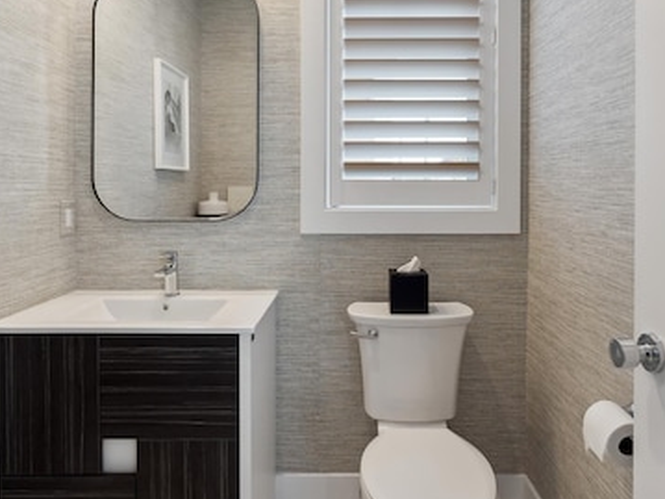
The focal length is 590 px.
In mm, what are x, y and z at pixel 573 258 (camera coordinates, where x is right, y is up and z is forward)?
(680, -23, 1651)

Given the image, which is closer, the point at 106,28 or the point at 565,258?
the point at 565,258

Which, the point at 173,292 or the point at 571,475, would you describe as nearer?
the point at 571,475

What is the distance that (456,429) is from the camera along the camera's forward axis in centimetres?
218

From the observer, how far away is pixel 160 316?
2.06 metres

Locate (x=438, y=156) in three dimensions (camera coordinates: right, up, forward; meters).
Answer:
(0.38, 0.33, 2.06)

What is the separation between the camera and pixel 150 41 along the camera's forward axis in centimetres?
207

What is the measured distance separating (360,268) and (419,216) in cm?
28

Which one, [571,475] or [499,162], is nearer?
[571,475]

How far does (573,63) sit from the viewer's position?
1.59 m

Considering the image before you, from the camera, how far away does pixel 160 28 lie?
6.77 feet

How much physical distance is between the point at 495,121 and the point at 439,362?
0.85 m

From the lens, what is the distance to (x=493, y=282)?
6.92 feet

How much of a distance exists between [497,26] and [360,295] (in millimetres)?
1062

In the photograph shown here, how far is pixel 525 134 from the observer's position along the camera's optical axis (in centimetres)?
202

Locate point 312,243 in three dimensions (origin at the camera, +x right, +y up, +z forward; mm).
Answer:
(-71, 25, 2119)

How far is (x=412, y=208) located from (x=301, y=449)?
95 centimetres

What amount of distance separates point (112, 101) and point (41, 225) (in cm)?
50

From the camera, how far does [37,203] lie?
1.92 m

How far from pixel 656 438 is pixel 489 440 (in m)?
1.37

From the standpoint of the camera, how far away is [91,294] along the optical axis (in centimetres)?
213
